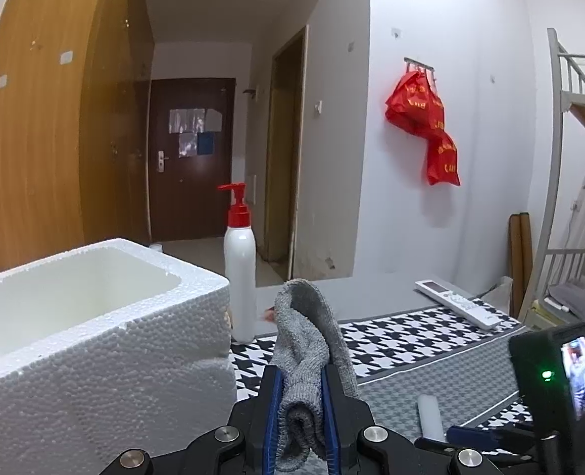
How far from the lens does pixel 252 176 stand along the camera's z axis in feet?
11.17

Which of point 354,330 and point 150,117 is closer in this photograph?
point 354,330

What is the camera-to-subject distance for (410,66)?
1346mm

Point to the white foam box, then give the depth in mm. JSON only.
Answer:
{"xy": [60, 347], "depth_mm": 93}

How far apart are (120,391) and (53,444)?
0.146ft

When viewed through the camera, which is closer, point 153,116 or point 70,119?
point 70,119

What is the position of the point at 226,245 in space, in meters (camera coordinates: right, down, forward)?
(-0.078, 0.008, 0.362)

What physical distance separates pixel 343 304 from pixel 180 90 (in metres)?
3.71

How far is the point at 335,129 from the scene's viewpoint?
1.63 m

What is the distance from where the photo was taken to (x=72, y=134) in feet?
3.37

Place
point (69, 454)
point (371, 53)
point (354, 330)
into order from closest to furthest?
point (69, 454)
point (354, 330)
point (371, 53)

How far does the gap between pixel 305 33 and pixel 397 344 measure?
7.361 feet

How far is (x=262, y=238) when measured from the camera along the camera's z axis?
3109mm

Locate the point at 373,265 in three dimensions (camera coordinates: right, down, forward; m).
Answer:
(0.414, 0.136, 1.553)

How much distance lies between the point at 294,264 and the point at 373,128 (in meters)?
1.23

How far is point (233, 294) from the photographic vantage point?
1.189 feet

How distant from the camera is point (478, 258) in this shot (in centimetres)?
183.7

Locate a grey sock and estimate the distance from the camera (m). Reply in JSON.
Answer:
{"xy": [308, 347], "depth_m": 0.118}

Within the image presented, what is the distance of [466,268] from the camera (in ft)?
5.95
